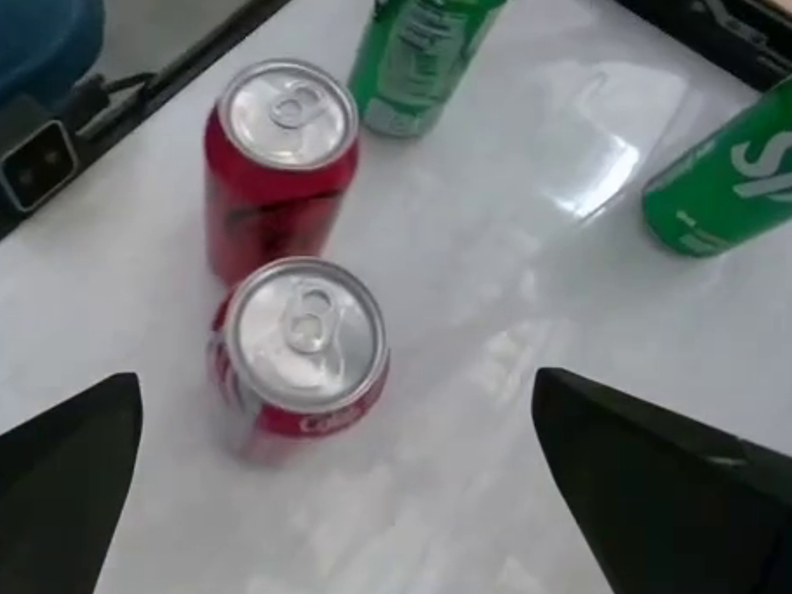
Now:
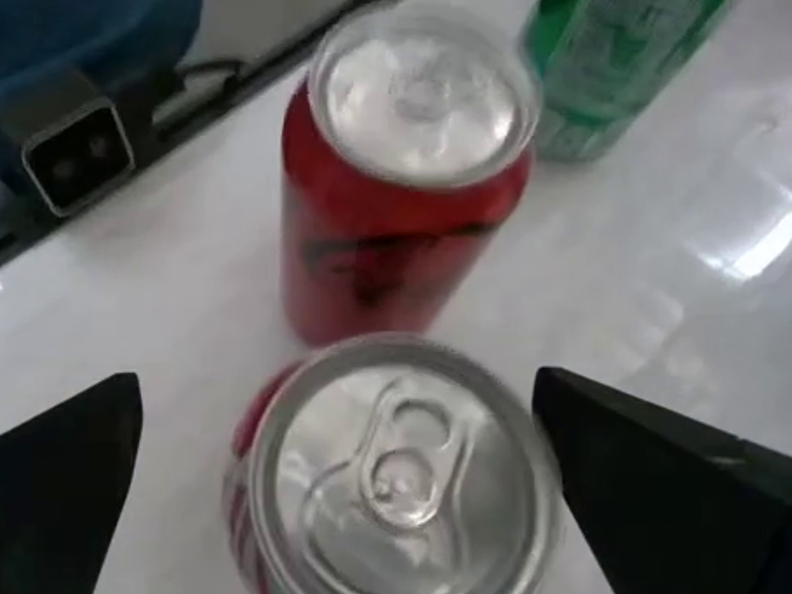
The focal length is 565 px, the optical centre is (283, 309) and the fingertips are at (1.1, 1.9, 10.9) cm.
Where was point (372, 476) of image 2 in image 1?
[292, 330]
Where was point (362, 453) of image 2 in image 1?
[285, 320]
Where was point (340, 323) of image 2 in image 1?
[253, 262]
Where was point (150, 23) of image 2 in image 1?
[69, 47]
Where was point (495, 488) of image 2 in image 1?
[356, 330]
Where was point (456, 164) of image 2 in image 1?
[315, 155]
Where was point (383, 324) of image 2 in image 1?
[284, 261]
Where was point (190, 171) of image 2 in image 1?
[118, 169]
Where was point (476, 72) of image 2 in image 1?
[322, 96]
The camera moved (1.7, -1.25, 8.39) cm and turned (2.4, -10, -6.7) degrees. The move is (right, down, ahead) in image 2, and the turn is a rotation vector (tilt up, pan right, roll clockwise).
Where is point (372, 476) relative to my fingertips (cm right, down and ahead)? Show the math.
In image 1: (292, 330)
Lens distortion: small
Corrected for the turn = (292, 330) rotated by (-2.4, 10, 6.7) degrees = (388, 361)
Shift in y = 361 - 476 = -115 px
Pixels from centre = 361 - 309 = 52 px
Depth = (focal length * move down - pixels from centre * move ahead) / shift = (565 * (-1.25) - 52 * 8.39) / (-115) = (-706.25 - 436.28) / (-115) = -1142.53 / (-115) = 9.9 cm
Right of the camera = (x - centre x) * depth / focal length = (372 - 283) * 9.9 / 565 = 1.6 cm
Down from the camera = (y - centre y) * depth / focal length = (476 - 309) * 9.9 / 565 = 2.9 cm
Offset = (right, down, depth) - fingertips = (1.6, 2.9, 9.9) - (1.1, 1.9, 10.9) = (0.5, 1.0, -1.0) cm
Would the fingertips close on that exact spot? yes
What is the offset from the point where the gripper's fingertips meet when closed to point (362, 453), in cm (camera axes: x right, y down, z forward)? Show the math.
In image 1: (285, 320)
Lens distortion: small
Corrected for the turn = (285, 320) rotated by (-2.4, 10, 6.7) degrees = (382, 350)
Shift in y = 350 - 453 = -103 px
Pixels from centre = 350 - 309 = 41 px
Depth = (focal length * move down - pixels from centre * move ahead) / shift = (565 * (-1.25) - 41 * 8.39) / (-103) = (-706.25 - 343.99) / (-103) = -1050.24 / (-103) = 10.2 cm
Right of the camera = (x - centre x) * depth / focal length = (362 - 283) * 10.2 / 565 = 1.4 cm
Down from the camera = (y - centre y) * depth / focal length = (453 - 309) * 10.2 / 565 = 2.6 cm
Offset = (right, down, depth) - fingertips = (1.4, 2.6, 10.2) - (1.1, 1.9, 10.9) = (0.3, 0.7, -0.7) cm
Would the fingertips close on that exact spot? yes
